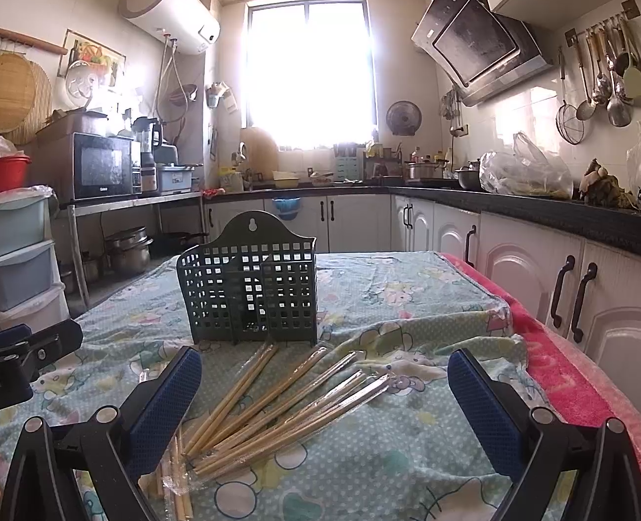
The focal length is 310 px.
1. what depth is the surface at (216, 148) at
Roughly 2356 millimeters
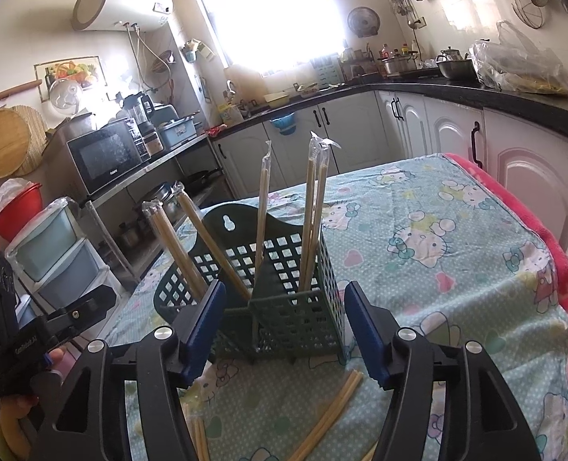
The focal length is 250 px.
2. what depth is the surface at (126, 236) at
Roughly 1124 millimeters
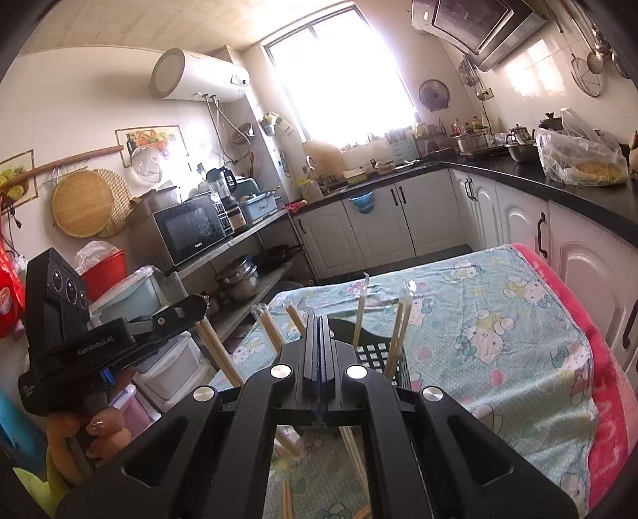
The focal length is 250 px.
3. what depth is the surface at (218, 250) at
Roughly 1166 millimeters
